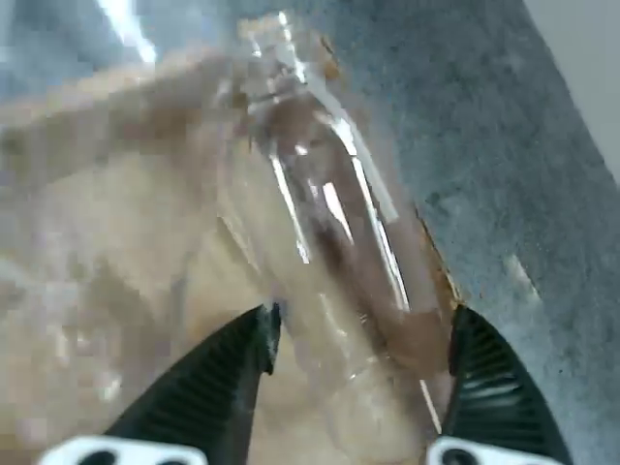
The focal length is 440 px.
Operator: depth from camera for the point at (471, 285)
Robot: 0.173 m.
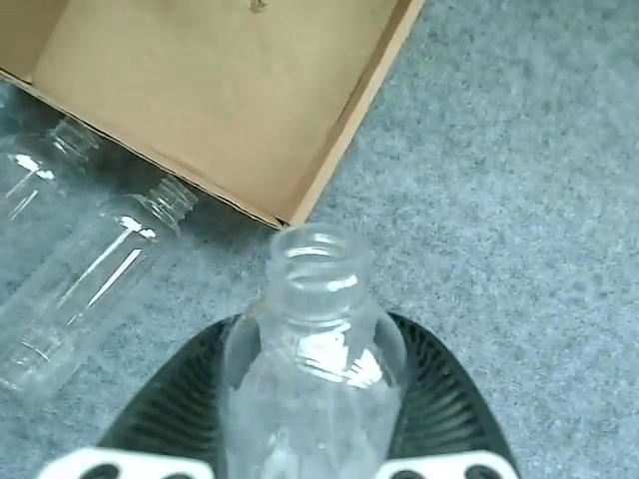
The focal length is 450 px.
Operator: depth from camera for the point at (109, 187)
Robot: 0.224 m.
